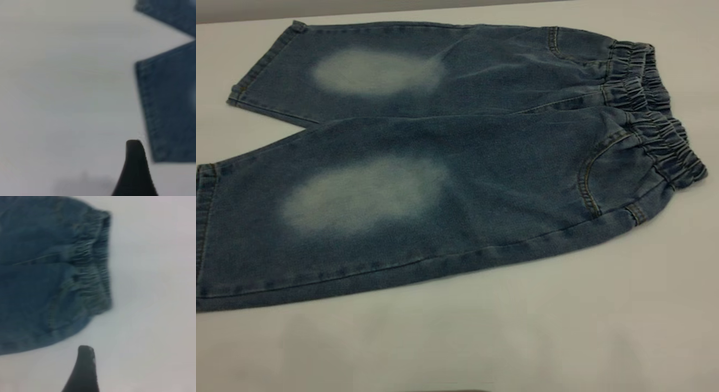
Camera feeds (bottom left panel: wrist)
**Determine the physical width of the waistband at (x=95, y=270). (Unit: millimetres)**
Somewhere near 76 mm.

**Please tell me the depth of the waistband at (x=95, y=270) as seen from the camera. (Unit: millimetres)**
About 507 mm from the camera.

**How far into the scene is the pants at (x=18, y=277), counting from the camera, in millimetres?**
Its depth is about 536 mm.

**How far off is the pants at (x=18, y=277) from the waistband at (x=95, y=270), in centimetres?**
roughly 16.5 cm

